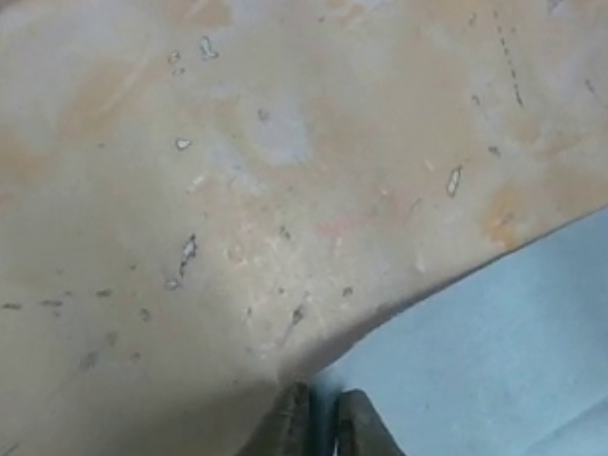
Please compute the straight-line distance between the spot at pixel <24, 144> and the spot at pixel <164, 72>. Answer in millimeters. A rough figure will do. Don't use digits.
twenty-eight millimetres

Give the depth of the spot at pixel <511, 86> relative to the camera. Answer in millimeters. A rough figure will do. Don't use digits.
one hundred seventy-eight millimetres

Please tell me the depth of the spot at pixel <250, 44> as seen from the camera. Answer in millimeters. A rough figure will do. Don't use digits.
one hundred fifty-four millimetres

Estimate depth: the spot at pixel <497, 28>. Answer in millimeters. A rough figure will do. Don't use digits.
one hundred seventy-eight millimetres

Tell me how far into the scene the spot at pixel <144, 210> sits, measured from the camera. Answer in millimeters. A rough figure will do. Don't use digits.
one hundred forty-three millimetres

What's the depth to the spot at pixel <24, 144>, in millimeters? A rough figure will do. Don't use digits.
one hundred thirty-six millimetres

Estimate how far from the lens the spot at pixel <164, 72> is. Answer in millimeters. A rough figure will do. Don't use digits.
one hundred forty-seven millimetres

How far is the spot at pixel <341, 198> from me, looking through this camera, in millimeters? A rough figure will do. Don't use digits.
one hundred fifty-nine millimetres

